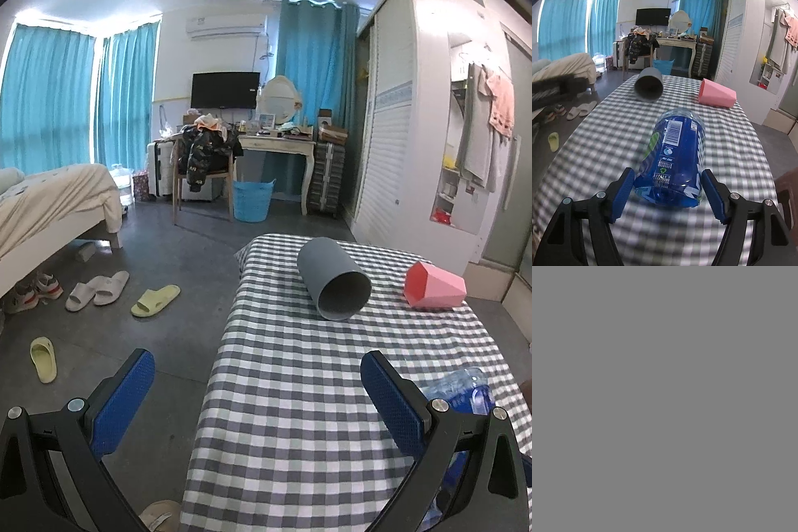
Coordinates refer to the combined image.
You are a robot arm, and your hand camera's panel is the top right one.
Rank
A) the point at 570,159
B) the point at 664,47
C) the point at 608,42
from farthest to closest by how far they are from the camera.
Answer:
the point at 608,42 > the point at 664,47 > the point at 570,159

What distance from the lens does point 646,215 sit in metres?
0.122

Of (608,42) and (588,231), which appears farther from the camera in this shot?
(608,42)

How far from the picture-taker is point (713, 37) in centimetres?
180.2

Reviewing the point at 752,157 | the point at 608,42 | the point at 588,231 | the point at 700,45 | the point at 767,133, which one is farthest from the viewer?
the point at 608,42

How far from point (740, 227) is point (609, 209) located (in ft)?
0.250

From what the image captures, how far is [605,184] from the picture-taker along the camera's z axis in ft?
0.476

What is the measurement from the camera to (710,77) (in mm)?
2142

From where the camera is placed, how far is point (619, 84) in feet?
5.646

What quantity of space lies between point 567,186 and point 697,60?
240.8 cm

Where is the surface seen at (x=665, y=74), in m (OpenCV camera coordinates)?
(0.004, -0.953, 1.900)

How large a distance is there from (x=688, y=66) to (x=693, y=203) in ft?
8.904

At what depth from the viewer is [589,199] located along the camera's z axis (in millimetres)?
65

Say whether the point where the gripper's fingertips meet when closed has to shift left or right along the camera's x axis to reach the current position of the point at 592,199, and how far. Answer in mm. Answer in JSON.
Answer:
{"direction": "left", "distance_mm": 53}

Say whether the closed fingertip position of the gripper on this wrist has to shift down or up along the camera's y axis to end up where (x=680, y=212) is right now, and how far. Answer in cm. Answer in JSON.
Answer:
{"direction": "down", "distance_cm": 5.2}

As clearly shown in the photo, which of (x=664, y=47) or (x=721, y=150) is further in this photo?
(x=664, y=47)

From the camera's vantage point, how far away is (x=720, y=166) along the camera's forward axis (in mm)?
179

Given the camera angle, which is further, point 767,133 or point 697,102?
point 767,133

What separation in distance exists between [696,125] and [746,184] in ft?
0.408

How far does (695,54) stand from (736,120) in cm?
213.5

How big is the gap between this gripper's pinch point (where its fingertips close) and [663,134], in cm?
4.0

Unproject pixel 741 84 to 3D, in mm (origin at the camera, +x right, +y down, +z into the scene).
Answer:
(759, -494, 1034)

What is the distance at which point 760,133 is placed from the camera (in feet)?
3.679

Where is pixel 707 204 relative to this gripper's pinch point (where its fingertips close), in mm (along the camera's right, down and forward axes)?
(48, 48, 7)

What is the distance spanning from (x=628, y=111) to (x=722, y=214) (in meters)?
0.262

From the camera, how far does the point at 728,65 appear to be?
116.4 centimetres

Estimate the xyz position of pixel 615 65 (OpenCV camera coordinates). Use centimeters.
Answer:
(-109.3, -150.7, 235.8)
